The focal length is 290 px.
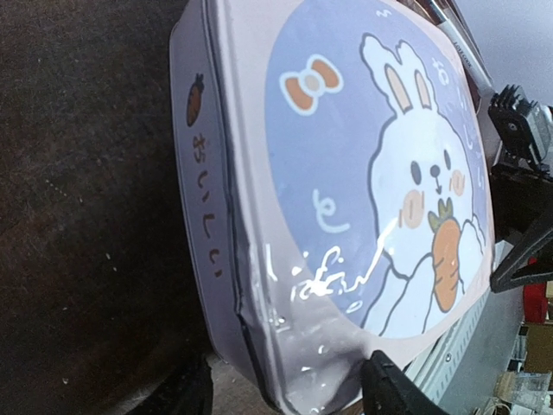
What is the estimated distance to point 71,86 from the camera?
0.091 metres

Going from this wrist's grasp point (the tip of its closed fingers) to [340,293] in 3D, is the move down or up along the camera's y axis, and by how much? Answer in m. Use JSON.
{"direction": "up", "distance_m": 0.030}

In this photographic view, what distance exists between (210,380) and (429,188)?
114 mm

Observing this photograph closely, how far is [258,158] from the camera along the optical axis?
7.1cm

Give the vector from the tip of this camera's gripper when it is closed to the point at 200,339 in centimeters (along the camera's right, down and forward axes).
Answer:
(-3.9, 0.3, 2.7)

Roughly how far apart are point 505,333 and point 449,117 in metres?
0.570

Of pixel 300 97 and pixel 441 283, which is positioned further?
pixel 441 283

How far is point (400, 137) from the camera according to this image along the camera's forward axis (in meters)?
0.099

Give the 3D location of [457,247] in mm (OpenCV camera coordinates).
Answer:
(83, 15, 122)

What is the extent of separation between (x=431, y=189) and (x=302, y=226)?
0.218ft

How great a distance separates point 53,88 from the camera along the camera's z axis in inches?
3.40

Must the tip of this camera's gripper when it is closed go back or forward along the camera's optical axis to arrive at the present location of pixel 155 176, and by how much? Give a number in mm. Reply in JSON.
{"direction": "forward", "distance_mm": 20}

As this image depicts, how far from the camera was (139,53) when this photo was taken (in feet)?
0.354

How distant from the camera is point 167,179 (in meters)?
0.116

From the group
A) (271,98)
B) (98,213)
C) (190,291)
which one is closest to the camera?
(271,98)

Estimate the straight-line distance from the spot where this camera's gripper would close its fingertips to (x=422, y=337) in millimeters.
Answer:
59

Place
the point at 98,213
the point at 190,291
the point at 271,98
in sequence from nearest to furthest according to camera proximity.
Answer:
the point at 271,98 → the point at 98,213 → the point at 190,291

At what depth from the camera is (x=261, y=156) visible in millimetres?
71

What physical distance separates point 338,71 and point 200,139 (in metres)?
0.050

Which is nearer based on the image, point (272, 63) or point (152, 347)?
point (272, 63)

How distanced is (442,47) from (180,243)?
0.608 feet

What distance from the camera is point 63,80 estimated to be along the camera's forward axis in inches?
3.49

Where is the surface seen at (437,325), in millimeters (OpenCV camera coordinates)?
(70, 50, 113)

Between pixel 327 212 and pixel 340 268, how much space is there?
1.7cm

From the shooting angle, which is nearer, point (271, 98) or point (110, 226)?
point (271, 98)

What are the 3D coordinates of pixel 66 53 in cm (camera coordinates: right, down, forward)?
(-9.5, -7.1, 8.8)

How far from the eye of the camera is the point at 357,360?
8.5 centimetres
